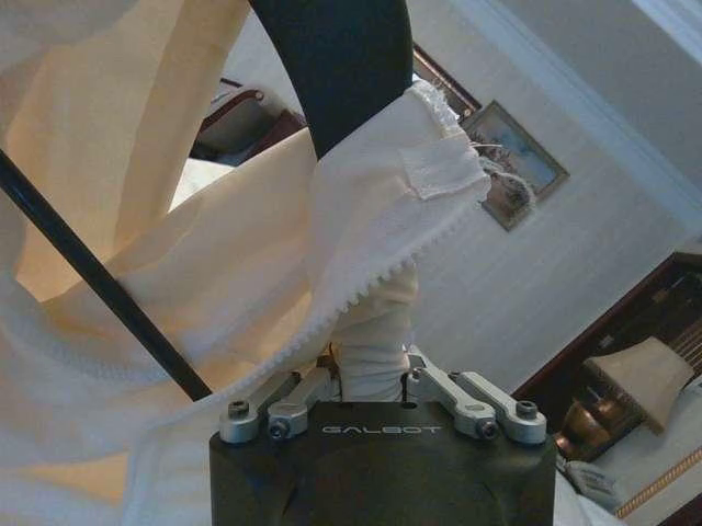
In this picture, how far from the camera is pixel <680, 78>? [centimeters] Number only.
236.8
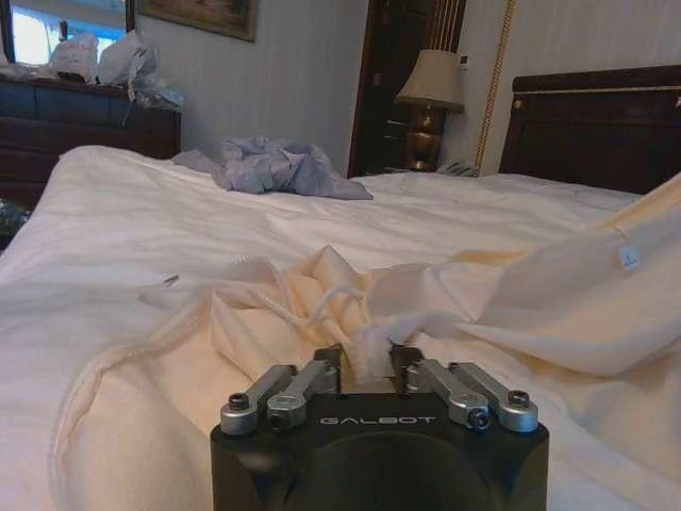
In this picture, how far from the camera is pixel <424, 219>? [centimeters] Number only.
82.6
